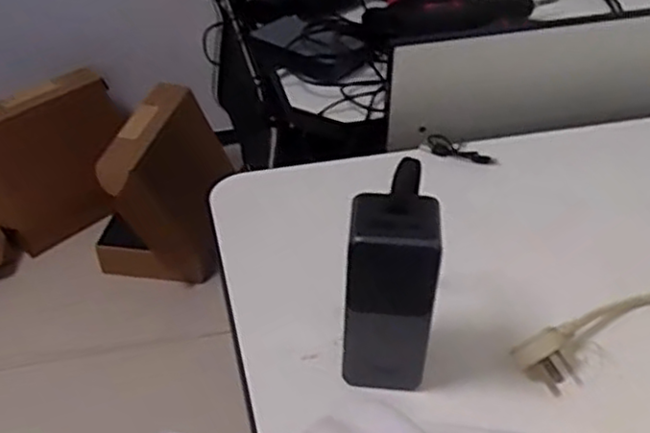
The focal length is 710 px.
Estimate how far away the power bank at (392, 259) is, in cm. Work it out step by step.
Opposite edges: (404, 158), (384, 389)
Actual span ≈ 15.0 cm
Span in the image = √((404 - 384)² + (389 - 158)²) = 232 px
Distance from the camera = focal length × actual span / span in the image = 710 × 15.0 / 232 = 45.9 cm
